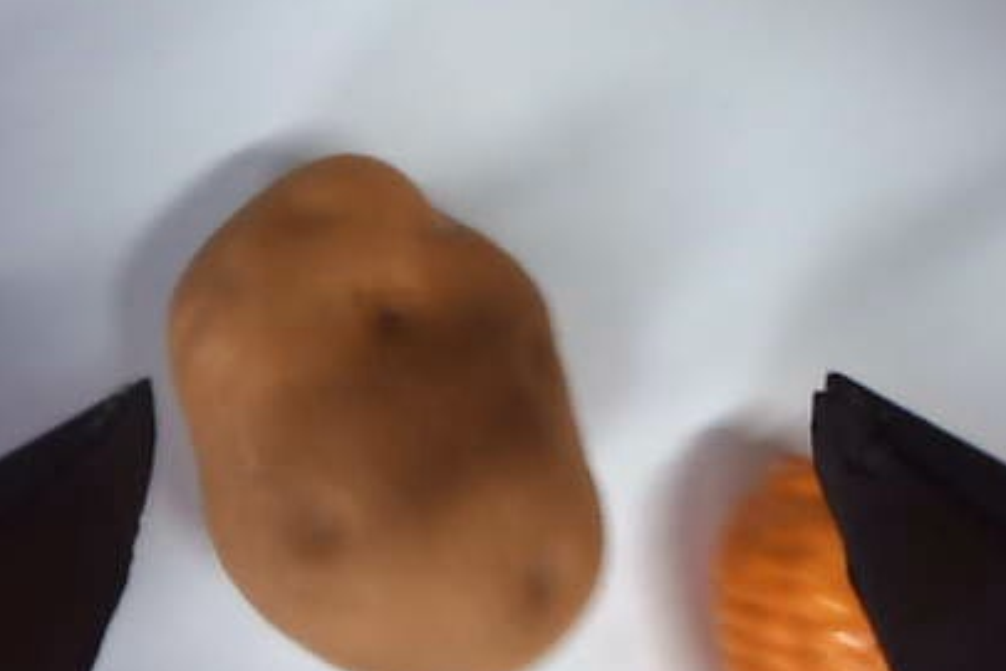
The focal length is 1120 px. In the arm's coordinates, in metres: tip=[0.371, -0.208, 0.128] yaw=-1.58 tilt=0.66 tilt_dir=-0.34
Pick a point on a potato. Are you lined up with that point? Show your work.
Potato: pixel (387, 424)
Going straight down, the gripper lands at: (428, 433)
Error right in the picture ≈ -0.006 m
Error up in the picture ≈ 0.001 m
Picture right, in the arm's axes = (cos(yaw), sin(yaw)) = (cos(-1.58), sin(-1.58)) = (-0.009, -1.000)
Picture up, in the arm's axes = (-sin(yaw), cos(yaw)) = (1.000, -0.009)
Move = error right × picture right + error up × picture up = -0.006 × (-0.009, -1.000) + 0.001 × (1.000, -0.009) = (0.001, 0.006) m
Goal = tip + move = (0.371, -0.208) + (0.001, 0.006) = (0.372, -0.202) m
Distance to move = √(0.001² + 0.006²) = 0.006 m
Lined up (within 0.02 m)? 0.006 < 0.02, so yes
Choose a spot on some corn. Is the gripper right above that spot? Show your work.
Corn: pixel (806, 649)
Going straight down, the gripper lands at: (428, 433)
Error right in the picture ≈ 0.070 m
Error up in the picture ≈ -0.034 m
Picture right, in the arm's axes = (cos(yaw), sin(yaw)) = (cos(-1.58), sin(-1.58)) = (-0.009, -1.000)
Picture up, in the arm's axes = (-sin(yaw), cos(yaw)) = (1.000, -0.009)
Move = error right × picture right + error up × picture up = 0.070 × (-0.009, -1.000) + (-0.034) × (1.000, -0.009) = (-0.035, -0.070) m
Goal = tip + move = (0.371, -0.208) + (-0.035, -0.070) = (0.336, -0.278) m
Distance to move = √((-0.035)² + (-0.070)²) = 0.078 m
Lined up (within 0.02 m)? 0.078 ≥ 0.02, so no
